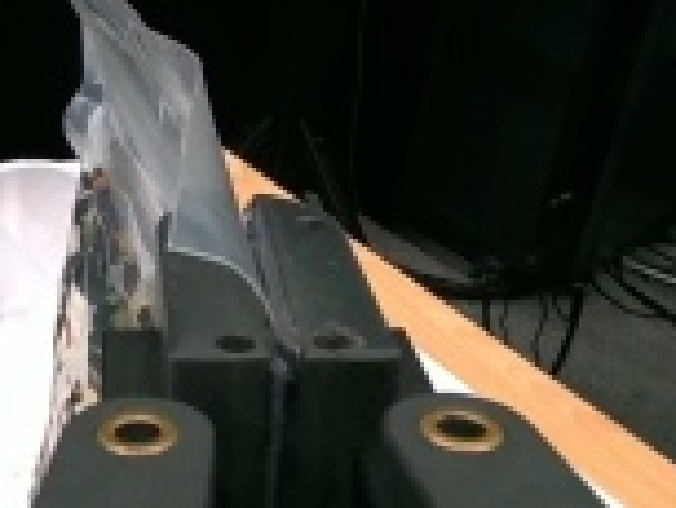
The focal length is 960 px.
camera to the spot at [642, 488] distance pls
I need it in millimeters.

About 544 mm.

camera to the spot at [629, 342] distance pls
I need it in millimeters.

About 1899 mm.

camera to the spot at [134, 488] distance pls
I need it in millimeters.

About 63 mm.

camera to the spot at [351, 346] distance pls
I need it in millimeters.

About 83 mm.

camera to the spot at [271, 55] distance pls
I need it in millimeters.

About 1646 mm.

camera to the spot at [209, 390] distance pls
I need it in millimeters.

About 79 mm.

